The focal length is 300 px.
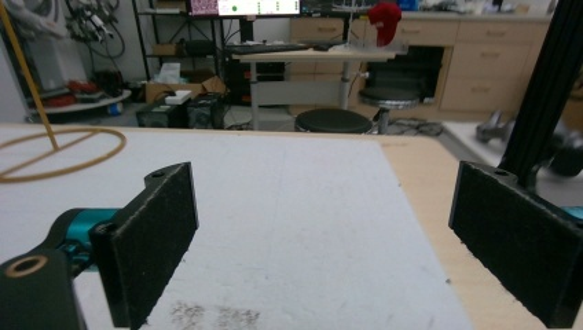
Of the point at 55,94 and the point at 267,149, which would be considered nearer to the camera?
the point at 267,149

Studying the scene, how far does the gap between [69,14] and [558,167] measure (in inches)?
145.24

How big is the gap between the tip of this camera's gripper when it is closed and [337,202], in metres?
0.168

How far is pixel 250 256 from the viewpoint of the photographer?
0.693 feet

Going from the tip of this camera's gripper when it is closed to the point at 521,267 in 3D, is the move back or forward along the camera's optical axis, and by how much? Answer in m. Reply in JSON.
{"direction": "back", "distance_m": 0.038}

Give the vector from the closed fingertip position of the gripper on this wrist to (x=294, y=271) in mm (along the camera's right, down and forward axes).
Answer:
(-6, 65, 87)

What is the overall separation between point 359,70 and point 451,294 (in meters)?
2.443

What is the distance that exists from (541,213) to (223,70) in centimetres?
295.5

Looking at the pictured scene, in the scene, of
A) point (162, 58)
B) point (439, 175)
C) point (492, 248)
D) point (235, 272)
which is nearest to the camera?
point (492, 248)

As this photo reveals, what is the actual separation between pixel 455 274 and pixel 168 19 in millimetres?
3465

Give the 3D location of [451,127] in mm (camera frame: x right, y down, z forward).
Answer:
(1267, -294, 2351)

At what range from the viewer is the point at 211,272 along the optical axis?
197 millimetres

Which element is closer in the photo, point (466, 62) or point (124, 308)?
point (124, 308)

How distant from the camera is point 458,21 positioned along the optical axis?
7.414ft

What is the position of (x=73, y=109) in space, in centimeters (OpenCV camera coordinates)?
(-174.0, -44.0, 236.9)

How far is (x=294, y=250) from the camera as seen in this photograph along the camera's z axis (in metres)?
0.217

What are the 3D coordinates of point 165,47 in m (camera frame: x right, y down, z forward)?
(-1.201, -1.119, 2.843)

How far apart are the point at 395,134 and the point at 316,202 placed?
2.229 meters

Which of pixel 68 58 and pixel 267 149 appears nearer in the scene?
pixel 267 149

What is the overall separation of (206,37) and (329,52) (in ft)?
6.745

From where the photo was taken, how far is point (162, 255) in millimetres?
77

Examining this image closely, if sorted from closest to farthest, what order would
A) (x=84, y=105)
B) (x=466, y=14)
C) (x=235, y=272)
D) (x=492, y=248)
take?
1. (x=492, y=248)
2. (x=235, y=272)
3. (x=466, y=14)
4. (x=84, y=105)

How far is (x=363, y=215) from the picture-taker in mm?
258

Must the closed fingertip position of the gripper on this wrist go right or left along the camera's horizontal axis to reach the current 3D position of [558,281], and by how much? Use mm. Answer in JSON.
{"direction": "right", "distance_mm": 50}

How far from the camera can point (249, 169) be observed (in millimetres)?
331

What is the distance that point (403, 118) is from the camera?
263.4 centimetres

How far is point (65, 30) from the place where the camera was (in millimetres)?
2339
